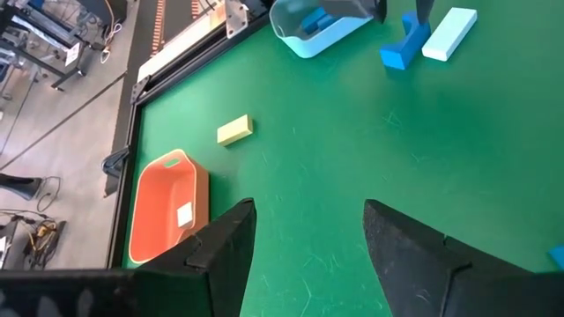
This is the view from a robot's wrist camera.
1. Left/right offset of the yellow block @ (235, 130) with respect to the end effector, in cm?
left 8.8 centimeters
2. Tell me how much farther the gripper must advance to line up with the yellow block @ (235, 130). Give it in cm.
approx. 33.9 centimeters
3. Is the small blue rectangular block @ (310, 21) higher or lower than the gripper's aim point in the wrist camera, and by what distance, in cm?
up 10.9 centimeters
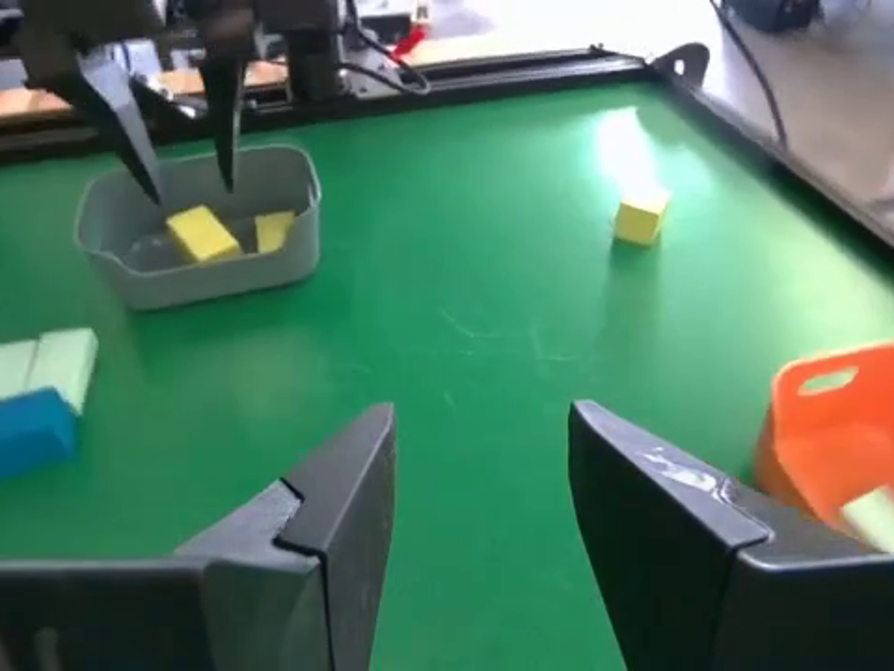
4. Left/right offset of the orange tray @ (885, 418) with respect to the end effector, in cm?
right 22.3 centimeters
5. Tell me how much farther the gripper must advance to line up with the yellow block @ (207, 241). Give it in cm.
approx. 31.2 centimeters
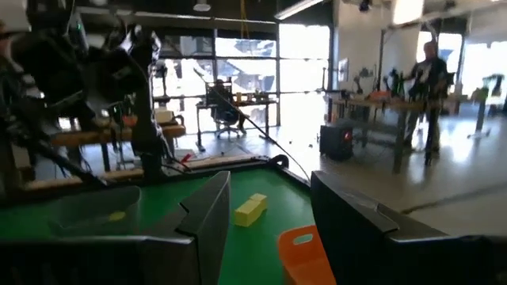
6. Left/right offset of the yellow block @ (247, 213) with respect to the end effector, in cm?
left 2.1 centimeters
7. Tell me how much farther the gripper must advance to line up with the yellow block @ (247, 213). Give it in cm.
approx. 32.4 centimeters
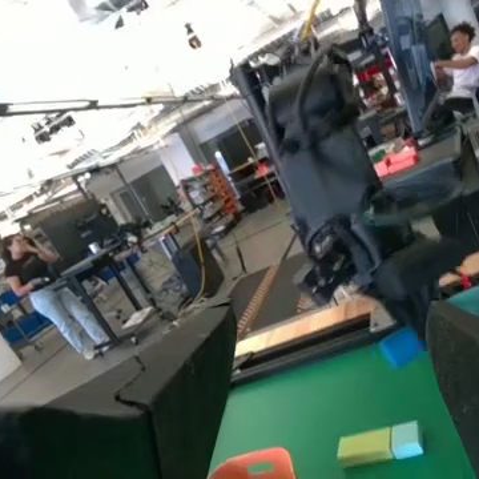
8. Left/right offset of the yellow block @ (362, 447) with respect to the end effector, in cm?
right 6.3 centimeters
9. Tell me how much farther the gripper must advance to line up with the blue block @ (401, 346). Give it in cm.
approx. 25.9 centimeters
